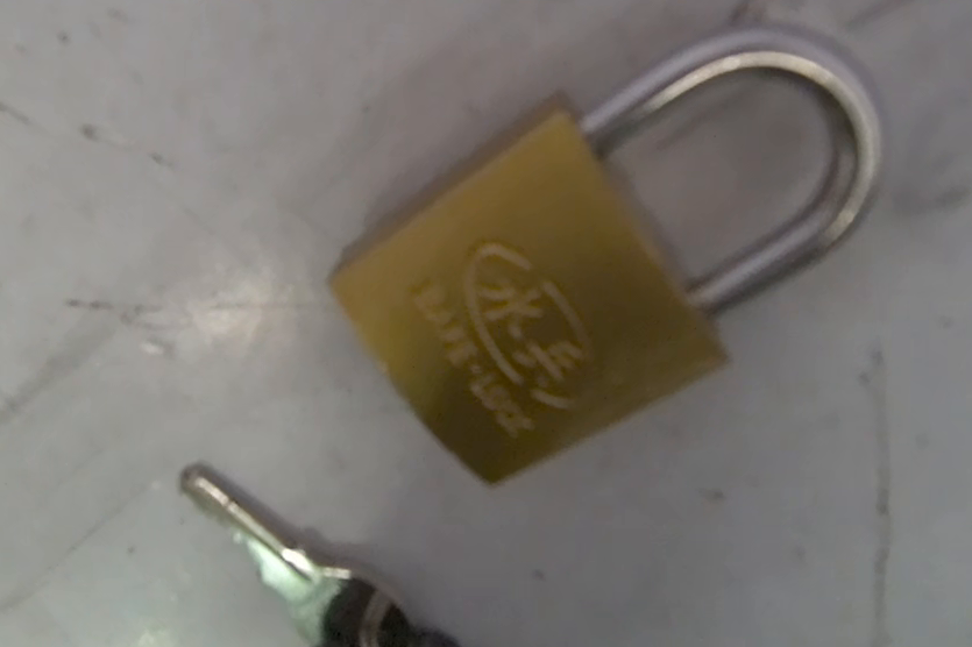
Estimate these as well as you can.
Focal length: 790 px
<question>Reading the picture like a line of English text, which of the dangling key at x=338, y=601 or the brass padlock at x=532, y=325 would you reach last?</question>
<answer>The brass padlock</answer>
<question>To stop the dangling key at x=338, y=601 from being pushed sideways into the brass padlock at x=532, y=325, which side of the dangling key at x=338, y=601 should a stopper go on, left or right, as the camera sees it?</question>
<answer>Right</answer>
